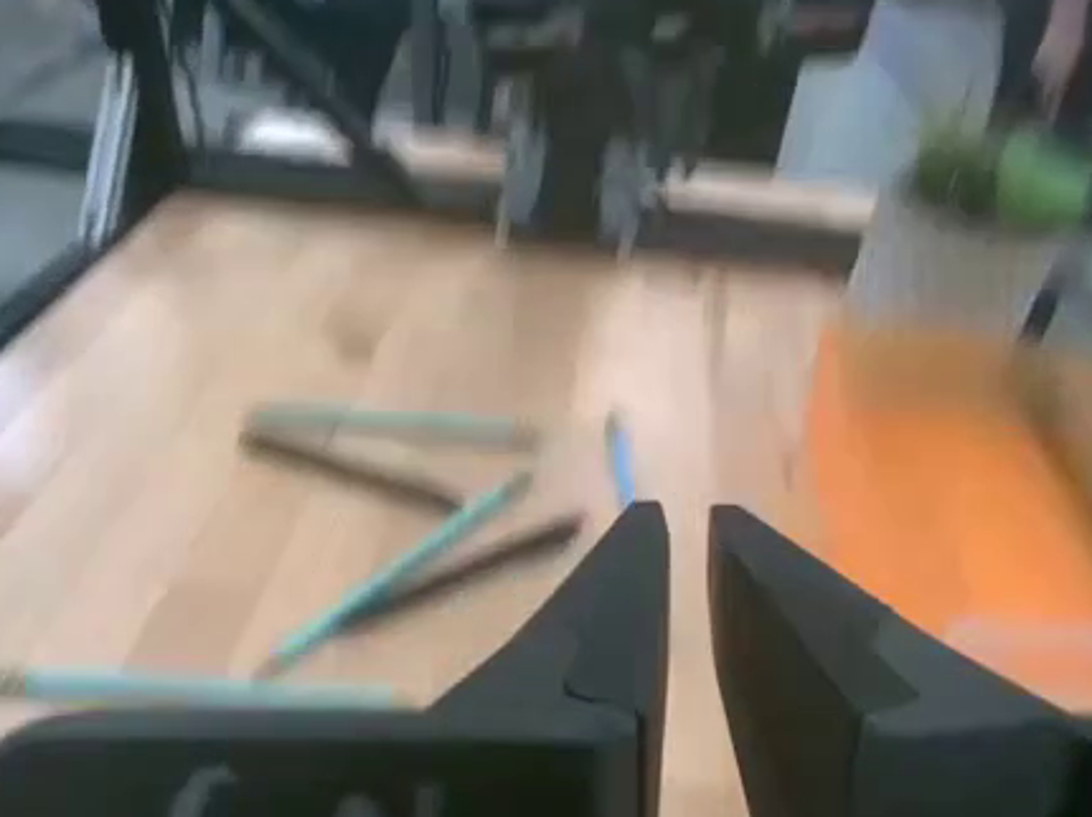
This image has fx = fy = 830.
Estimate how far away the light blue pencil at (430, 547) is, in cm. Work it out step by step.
Physical size ≈ 18.4 cm
Endpoints: (262, 672), (529, 474)
Size in the image = √((529 - 262)² + (672 - 474)²) = 332 px
Distance from the camera = focal length · physical size / size in the image = 830 · 18.4 / 332 = 46.0 cm
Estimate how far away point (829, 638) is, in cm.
6.9
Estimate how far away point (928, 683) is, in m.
0.061
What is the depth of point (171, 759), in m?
0.036
